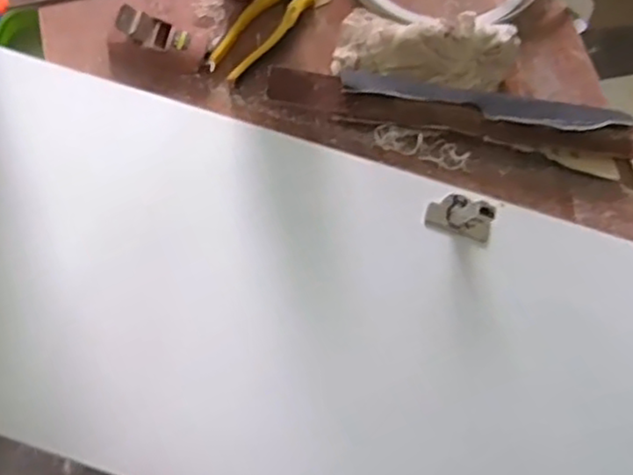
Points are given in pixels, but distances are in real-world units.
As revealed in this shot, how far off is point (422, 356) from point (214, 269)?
0.714ft

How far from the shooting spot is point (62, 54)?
0.686 metres

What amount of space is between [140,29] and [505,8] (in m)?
0.416

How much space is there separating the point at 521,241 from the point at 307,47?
0.299 metres

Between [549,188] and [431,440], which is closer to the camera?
[431,440]

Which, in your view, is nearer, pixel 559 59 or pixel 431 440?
pixel 431 440

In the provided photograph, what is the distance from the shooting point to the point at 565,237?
2.413ft

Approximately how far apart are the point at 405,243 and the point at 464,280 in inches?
2.72

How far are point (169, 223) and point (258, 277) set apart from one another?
4.06 inches

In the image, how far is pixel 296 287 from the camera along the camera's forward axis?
2.240 feet

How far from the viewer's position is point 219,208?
2.191ft

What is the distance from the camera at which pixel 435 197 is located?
71.6cm

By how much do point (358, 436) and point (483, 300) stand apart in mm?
181

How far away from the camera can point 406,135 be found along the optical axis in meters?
0.735

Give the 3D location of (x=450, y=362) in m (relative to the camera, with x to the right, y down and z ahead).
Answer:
(0.124, 0.115, 0.710)

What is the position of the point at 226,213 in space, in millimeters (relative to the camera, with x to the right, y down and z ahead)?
(-90, -25, 670)

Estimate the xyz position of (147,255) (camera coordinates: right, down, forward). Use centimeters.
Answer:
(-16.9, 1.7, 66.3)

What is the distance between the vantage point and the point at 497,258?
72.4cm

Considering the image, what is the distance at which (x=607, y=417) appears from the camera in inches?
29.09

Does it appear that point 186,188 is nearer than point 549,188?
Yes

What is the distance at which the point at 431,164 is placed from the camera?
744 mm
